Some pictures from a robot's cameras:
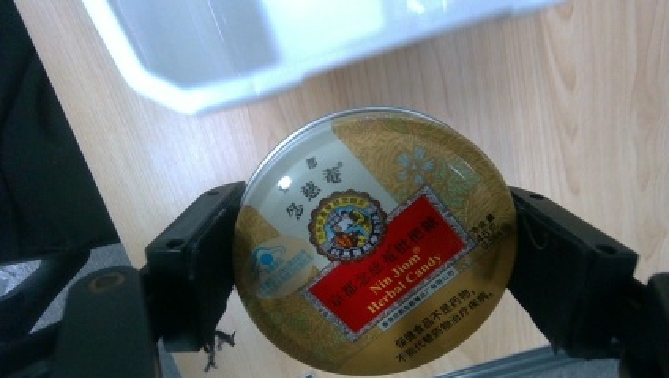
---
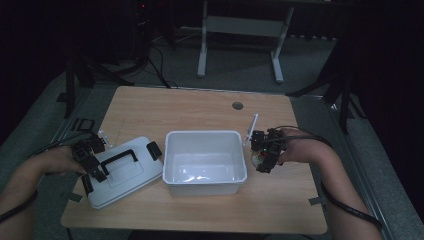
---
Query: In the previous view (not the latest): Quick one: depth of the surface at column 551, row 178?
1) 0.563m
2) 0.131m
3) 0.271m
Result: 3) 0.271m
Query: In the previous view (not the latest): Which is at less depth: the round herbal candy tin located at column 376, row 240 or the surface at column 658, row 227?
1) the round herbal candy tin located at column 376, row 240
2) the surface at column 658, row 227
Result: 1) the round herbal candy tin located at column 376, row 240
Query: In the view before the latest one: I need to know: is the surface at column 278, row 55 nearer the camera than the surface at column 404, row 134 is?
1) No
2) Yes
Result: 1) No
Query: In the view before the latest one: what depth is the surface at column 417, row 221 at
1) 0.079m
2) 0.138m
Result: 1) 0.079m
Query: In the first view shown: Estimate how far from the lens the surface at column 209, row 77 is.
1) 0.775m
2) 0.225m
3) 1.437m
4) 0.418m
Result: 2) 0.225m
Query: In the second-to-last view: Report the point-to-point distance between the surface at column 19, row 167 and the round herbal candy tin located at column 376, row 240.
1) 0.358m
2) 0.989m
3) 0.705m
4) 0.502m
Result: 1) 0.358m
